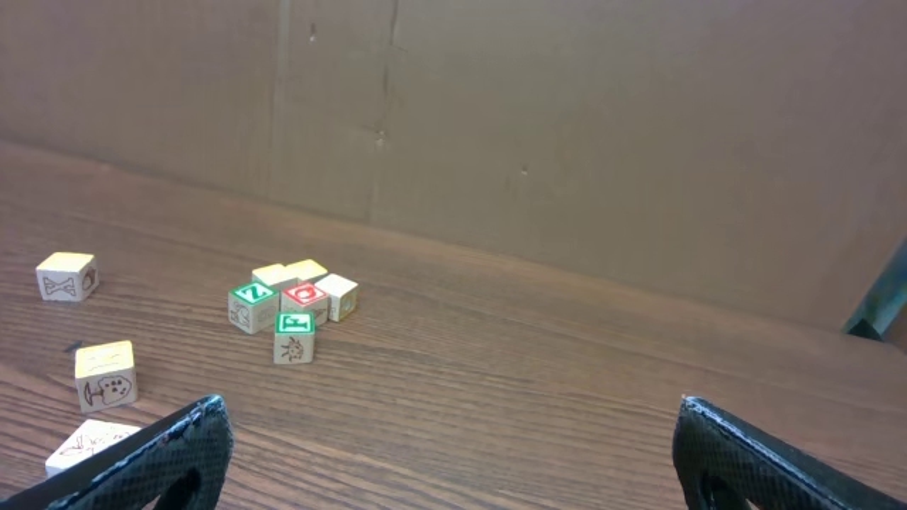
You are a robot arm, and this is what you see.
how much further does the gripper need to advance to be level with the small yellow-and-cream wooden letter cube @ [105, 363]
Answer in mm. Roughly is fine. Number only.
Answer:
166
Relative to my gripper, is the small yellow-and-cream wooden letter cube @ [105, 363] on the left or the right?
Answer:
left
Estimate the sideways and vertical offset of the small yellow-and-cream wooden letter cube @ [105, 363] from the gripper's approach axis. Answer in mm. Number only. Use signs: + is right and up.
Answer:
(-224, -117)
